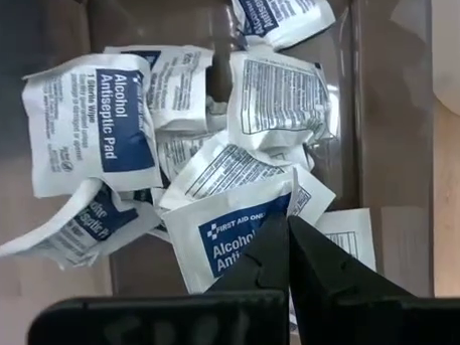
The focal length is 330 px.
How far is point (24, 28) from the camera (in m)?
0.15
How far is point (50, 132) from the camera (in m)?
0.11
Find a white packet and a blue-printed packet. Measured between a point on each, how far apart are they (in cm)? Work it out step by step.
White packet: at (84, 97), depth ≈ 11.3 cm
Blue-printed packet: at (100, 222), depth ≈ 11.8 cm
Difference in the image plane ≈ 4.5 cm
Depth difference = 11.8 - 11.3 = 0.5 cm
Total distance = √(difference in the image plane² + depth difference²) = √(4.5² + 0.5²) = 4.5 cm
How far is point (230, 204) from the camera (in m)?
0.11
